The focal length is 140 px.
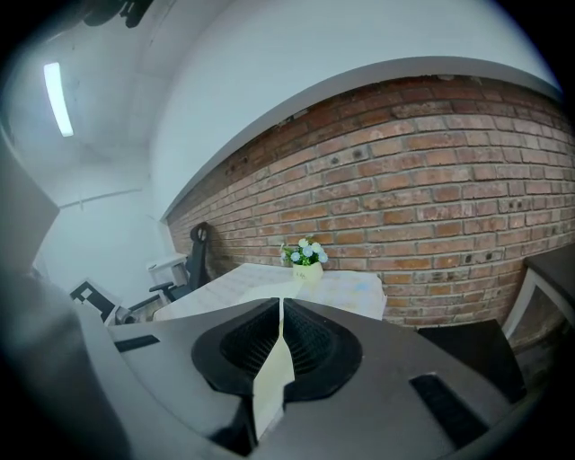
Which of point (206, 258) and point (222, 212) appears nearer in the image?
point (222, 212)

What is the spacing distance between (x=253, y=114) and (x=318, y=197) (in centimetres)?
41.9

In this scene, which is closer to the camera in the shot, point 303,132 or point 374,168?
point 374,168

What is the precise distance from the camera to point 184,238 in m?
1.60

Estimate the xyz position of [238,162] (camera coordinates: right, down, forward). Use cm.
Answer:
(-27.6, -40.7, 71.6)

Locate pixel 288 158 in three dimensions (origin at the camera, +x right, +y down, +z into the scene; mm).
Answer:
(13, -321, 550)

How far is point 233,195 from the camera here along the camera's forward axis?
80.9 cm

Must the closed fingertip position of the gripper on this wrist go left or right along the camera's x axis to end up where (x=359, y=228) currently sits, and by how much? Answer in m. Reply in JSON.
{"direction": "right", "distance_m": 0.283}

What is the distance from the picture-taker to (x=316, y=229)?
0.57m

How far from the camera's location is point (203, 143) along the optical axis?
63.9cm

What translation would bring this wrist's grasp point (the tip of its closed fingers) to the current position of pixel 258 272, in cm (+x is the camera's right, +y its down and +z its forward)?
(-14.7, 17.5, 62.3)

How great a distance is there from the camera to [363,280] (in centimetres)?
44.3

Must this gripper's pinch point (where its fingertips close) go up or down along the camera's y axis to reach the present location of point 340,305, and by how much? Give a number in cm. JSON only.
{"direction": "down", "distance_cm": 17.0}

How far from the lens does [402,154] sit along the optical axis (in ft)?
1.07

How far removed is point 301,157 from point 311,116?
0.18m

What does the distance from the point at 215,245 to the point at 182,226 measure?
0.88 meters

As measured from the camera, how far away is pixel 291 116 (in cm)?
48.3

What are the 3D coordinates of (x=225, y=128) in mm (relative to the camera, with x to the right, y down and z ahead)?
(-280, -483, 515)

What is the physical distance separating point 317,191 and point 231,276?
0.66 m

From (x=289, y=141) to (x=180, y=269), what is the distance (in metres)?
2.86

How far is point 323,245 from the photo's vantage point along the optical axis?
0.57 metres

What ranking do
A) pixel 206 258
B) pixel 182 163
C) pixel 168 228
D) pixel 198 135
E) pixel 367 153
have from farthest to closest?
pixel 168 228, pixel 206 258, pixel 182 163, pixel 198 135, pixel 367 153

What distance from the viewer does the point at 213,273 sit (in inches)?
51.28

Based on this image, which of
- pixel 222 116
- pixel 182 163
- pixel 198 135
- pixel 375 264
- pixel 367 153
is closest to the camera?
pixel 367 153

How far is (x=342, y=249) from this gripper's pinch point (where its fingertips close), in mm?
480

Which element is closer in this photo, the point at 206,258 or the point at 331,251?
the point at 331,251

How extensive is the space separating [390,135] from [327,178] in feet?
0.89
